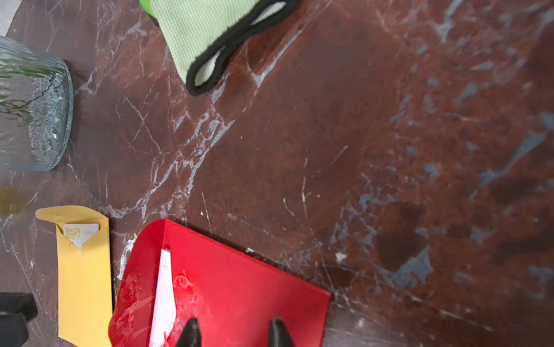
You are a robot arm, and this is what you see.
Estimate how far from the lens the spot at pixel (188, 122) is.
Approximately 16.9 centimetres.

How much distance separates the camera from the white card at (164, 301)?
Approximately 16.7 centimetres.

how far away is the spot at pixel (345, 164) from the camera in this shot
Approximately 12.3 centimetres.

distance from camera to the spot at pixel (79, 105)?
Approximately 24.5 centimetres.

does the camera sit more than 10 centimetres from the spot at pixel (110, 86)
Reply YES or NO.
YES.

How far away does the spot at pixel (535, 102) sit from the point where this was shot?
Approximately 9.8 centimetres.

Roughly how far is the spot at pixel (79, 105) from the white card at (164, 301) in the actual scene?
Approximately 20.5 centimetres.

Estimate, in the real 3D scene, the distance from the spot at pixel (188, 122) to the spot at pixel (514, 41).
Approximately 14.9 centimetres.

